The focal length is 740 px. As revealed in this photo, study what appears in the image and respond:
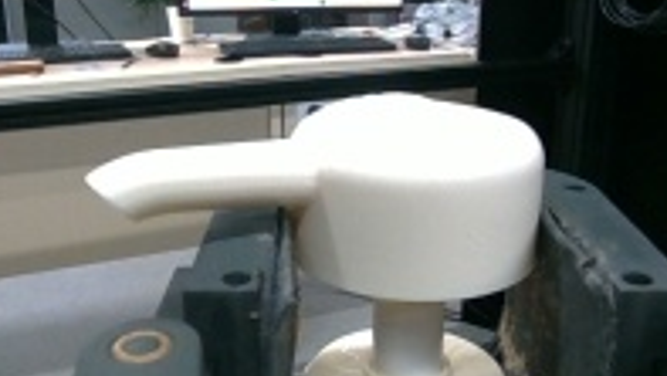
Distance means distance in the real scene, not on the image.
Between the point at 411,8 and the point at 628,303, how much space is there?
2197mm

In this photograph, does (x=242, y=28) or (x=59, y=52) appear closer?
(x=59, y=52)

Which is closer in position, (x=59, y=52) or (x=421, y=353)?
(x=421, y=353)

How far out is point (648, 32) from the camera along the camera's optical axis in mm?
1272

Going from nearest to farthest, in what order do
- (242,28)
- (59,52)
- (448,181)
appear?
(448,181) < (59,52) < (242,28)

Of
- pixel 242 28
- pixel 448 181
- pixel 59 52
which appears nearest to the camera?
pixel 448 181

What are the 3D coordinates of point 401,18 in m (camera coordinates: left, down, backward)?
(-0.209, -0.520, -2.241)

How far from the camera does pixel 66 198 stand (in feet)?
5.33

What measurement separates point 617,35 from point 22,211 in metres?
1.28

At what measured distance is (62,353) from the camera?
200.4 cm

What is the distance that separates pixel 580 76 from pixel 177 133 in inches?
34.67

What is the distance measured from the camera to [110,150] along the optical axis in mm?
1630

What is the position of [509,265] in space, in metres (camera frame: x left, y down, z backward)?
(-0.021, 0.009, -0.089)

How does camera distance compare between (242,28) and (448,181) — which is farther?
(242,28)

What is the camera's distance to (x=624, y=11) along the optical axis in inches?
50.80

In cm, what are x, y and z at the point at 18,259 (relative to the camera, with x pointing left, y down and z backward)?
(69.3, 15.6, -163.1)

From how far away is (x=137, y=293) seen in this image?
2.36 m

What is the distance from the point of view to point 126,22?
2.23 meters

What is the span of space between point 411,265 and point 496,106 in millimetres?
1449

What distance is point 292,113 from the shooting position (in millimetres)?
1760

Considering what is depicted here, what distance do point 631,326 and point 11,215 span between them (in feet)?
5.52

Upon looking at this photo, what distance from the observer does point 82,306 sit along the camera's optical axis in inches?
89.47
